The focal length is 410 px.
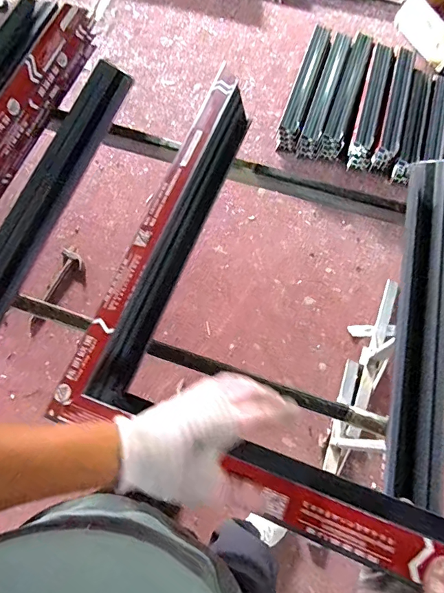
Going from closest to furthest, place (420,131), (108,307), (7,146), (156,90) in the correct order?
(108,307), (7,146), (420,131), (156,90)

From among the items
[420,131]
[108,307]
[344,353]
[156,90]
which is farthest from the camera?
[156,90]

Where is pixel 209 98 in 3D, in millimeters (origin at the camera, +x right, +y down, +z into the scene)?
(-21, -329, 688)

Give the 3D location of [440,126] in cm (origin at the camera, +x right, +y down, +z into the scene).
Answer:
(90.8, -70.5, 171.6)

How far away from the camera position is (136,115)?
1853 millimetres

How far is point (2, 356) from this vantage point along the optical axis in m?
1.508

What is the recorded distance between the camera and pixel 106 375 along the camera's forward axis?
563 mm

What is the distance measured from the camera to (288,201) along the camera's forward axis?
5.592 ft

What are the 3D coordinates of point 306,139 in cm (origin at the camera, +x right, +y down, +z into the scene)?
(34.3, -64.0, 168.1)

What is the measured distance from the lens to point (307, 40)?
77.76 inches

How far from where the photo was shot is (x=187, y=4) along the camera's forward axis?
6.873ft

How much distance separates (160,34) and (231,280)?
1.353 meters

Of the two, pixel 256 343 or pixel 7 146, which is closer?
pixel 7 146

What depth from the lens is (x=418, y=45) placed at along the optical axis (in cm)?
185.2

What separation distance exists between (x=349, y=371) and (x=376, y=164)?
33.28 inches

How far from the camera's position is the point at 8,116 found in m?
0.643

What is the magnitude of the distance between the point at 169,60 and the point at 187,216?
5.342 feet

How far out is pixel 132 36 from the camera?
2.009 m

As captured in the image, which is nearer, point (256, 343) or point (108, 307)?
point (108, 307)

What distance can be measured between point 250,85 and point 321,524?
1.901 metres

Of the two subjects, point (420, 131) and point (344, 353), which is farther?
point (420, 131)

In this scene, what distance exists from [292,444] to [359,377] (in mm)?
321

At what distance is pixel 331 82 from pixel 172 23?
89.8 centimetres
